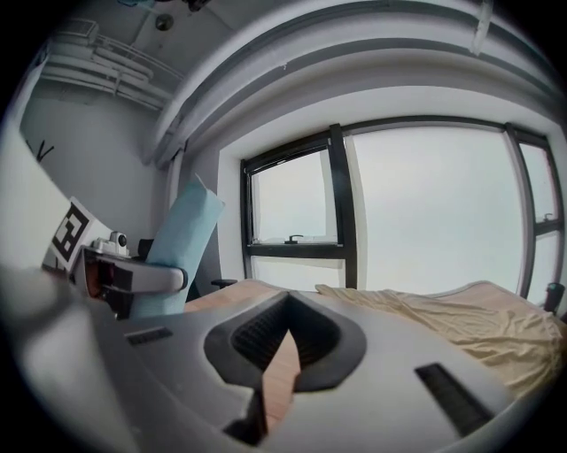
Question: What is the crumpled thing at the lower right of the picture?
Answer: A tan cloth

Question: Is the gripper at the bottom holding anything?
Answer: No, it doesn't appear to be holding anything.

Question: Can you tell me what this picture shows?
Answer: A fisheye view from a gripper shows a room with large dark-framed windows, white pipes along the ceiling, a crumpled tan cloth and a light blue panel-like object on the left.

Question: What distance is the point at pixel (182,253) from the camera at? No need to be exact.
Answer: Measured from the camera, the point at pixel (182,253) is 5 in away.

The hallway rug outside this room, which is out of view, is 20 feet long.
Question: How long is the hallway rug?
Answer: The hallway rug is 20 feet long.

